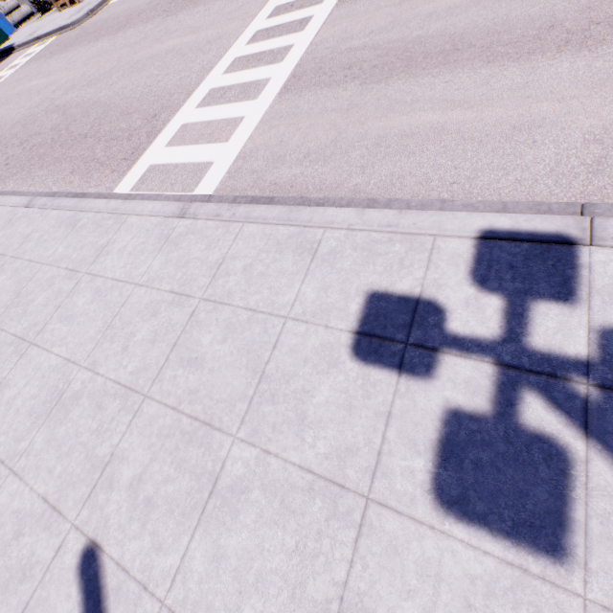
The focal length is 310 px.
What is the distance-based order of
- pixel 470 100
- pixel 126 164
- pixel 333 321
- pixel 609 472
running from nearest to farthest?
pixel 609 472 → pixel 333 321 → pixel 470 100 → pixel 126 164

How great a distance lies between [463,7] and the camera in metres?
5.80

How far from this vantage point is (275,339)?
10.4 feet

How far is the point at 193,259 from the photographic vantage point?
4.24m

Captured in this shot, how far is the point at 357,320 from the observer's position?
2.99m

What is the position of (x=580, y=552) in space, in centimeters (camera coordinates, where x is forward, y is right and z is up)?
(180, 161, -144)

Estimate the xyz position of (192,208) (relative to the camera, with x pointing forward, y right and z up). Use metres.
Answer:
(4.82, -1.78, 1.54)

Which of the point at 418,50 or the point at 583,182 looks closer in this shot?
the point at 583,182

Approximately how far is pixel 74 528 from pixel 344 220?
4137 millimetres

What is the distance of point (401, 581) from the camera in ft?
6.50

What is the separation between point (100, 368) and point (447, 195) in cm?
476

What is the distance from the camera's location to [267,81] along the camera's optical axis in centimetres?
690

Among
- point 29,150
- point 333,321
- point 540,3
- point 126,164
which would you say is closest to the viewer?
point 333,321

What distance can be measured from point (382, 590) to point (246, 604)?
0.98 meters

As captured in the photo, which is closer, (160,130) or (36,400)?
(36,400)

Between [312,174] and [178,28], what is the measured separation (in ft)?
39.7

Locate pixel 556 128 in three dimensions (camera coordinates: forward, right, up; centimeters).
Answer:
(371, 303, 215)

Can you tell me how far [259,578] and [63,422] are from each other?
285 centimetres

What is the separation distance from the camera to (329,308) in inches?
124

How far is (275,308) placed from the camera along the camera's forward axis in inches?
133

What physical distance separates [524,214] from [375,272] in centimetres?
167

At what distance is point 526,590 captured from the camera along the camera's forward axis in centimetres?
179

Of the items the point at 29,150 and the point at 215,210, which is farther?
the point at 29,150
